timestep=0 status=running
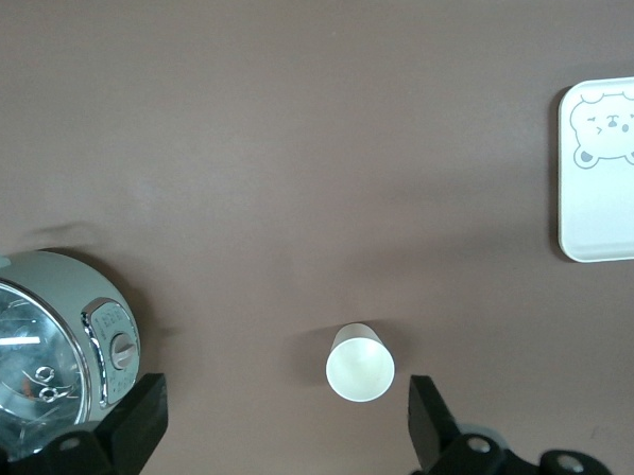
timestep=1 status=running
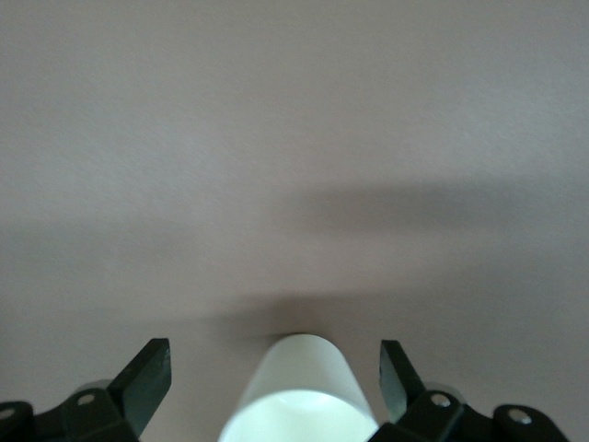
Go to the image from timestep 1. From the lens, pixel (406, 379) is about 4.7 inches away.
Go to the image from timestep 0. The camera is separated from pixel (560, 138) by 19.9 inches.
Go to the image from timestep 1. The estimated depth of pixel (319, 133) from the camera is 8.8 inches.
